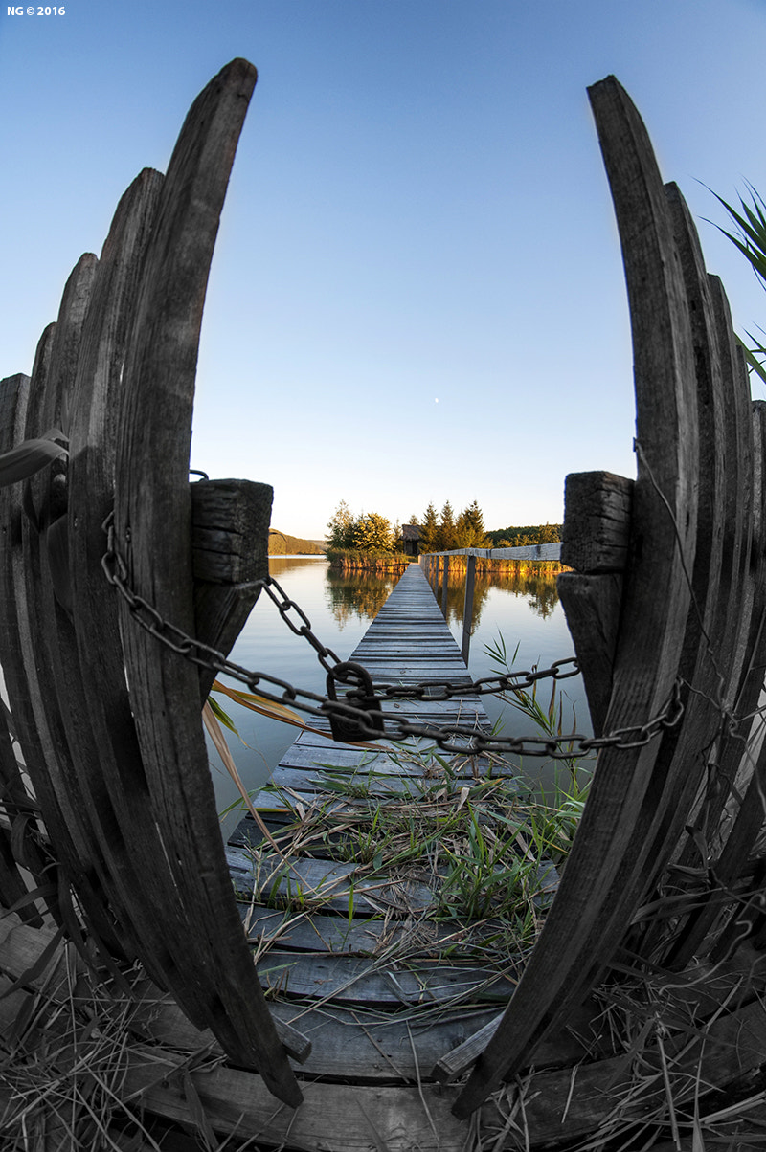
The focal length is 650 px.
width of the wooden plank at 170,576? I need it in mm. 87 millimeters.
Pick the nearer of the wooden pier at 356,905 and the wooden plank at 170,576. The wooden plank.
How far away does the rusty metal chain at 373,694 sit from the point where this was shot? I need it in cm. 105 centimeters.
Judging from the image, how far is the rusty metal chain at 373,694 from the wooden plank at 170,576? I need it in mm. 369 millimeters.
